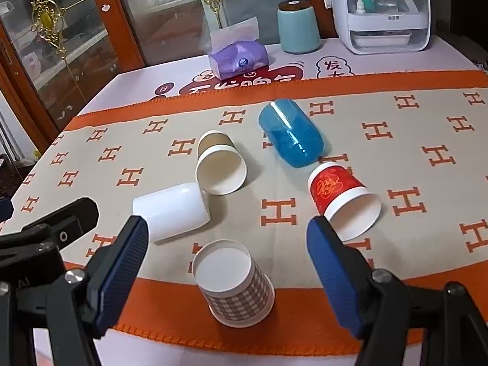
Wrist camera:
distance camera the blue translucent cup near x=285, y=125
Answer in inches.
~15.8 in
How far do you reckon the purple tissue pack near x=240, y=57 is from the red paper cup near x=346, y=203? Answer in inches.
~19.7 in
How wide does the hand have to open to take the blue translucent cup near x=285, y=125? Answer in inches.
~2.6 in
What's the physical length of the purple tissue pack? Answer in inches.
~5.7 in
